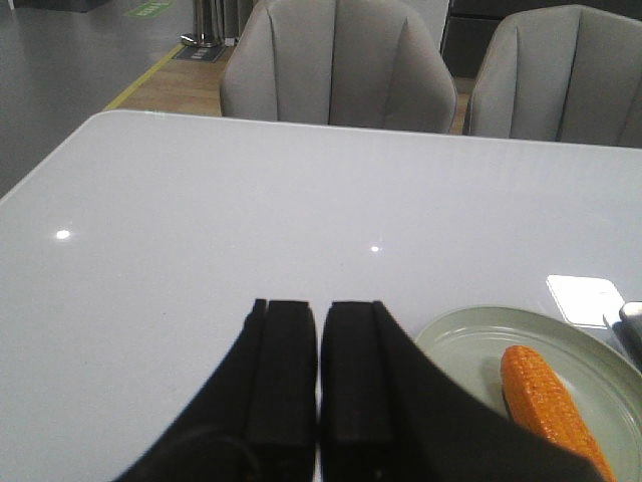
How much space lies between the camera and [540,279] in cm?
53.9

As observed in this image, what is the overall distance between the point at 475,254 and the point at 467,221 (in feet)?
0.234

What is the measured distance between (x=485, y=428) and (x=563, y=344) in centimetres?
42.4

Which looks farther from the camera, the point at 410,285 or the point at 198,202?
the point at 198,202

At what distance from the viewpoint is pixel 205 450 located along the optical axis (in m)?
0.066

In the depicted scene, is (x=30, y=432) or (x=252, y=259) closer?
(x=30, y=432)

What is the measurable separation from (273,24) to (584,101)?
71.0cm

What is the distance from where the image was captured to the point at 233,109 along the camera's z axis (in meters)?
1.001

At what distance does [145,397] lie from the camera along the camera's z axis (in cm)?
38.8

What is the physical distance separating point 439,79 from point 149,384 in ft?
2.763

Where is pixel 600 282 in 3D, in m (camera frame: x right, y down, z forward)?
(0.304, 0.070, 0.541)

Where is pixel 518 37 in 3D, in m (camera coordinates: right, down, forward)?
(0.424, -0.391, 1.072)

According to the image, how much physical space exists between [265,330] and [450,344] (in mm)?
365

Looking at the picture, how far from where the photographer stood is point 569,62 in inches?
43.57

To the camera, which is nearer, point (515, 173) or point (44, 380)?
point (44, 380)

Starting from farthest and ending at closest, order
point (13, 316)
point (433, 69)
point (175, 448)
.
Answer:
1. point (433, 69)
2. point (13, 316)
3. point (175, 448)

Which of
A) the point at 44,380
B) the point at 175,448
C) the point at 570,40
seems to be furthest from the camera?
the point at 570,40

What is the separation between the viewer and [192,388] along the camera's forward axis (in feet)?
1.305

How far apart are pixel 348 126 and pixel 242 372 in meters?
1.080

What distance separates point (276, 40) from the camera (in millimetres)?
1044

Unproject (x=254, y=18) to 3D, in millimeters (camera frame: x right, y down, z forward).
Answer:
(-142, -421, 1041)

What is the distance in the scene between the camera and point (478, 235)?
606 millimetres

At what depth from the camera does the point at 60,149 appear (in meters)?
0.721
